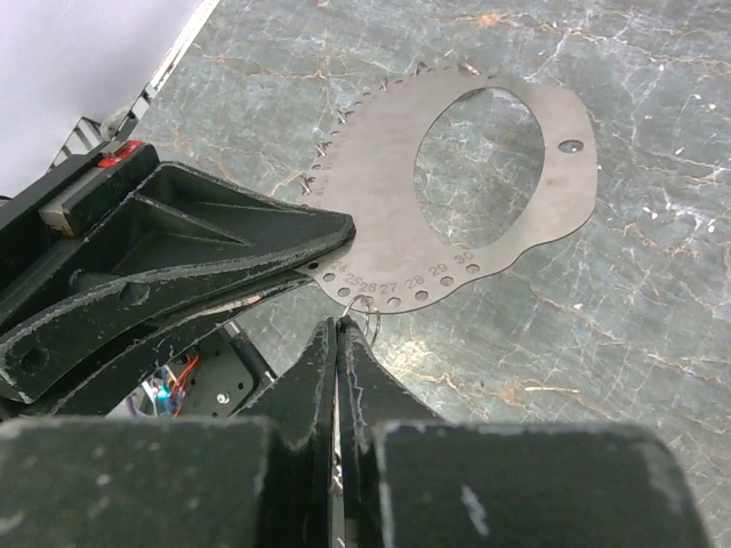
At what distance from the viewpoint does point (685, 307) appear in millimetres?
313

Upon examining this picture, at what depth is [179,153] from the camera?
0.509 m

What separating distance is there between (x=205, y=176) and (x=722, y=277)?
30.5cm

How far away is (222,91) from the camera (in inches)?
19.45

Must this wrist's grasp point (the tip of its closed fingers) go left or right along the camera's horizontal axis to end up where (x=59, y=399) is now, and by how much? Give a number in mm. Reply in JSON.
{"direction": "left", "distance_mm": 87}

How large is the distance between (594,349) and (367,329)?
6.39 inches

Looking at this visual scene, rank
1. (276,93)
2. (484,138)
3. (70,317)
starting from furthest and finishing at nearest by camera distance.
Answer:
1. (276,93)
2. (484,138)
3. (70,317)

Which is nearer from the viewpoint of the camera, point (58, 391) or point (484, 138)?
point (58, 391)

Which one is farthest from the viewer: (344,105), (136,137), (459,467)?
(136,137)

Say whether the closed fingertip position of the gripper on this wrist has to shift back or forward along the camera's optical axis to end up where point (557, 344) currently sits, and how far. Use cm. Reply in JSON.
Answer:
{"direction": "forward", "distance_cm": 19.1}

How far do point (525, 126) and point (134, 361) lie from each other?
313mm

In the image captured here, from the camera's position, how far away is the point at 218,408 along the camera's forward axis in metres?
0.439

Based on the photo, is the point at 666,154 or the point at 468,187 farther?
the point at 468,187

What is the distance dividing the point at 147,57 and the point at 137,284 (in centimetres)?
55.0

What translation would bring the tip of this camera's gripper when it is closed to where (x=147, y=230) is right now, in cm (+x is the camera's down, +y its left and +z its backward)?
(-3.4, 7.3, -3.2)

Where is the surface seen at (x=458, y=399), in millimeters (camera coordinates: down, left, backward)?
(92, -68, -364)

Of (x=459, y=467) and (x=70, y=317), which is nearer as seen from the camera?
(x=459, y=467)

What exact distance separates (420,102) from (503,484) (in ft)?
1.311

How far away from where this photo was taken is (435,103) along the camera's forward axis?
39.6 centimetres

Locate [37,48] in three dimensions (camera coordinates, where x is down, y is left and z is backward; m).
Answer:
(-0.237, 0.345, -0.500)

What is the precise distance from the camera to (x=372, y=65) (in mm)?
424

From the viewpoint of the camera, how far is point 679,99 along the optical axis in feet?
1.071

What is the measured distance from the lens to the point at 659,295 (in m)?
0.319

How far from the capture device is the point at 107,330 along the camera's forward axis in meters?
0.149

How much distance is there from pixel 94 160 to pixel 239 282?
71 millimetres

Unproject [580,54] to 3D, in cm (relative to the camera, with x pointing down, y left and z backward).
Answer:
(-15.6, -15.2, -35.5)

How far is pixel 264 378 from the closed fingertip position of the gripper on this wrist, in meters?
0.307
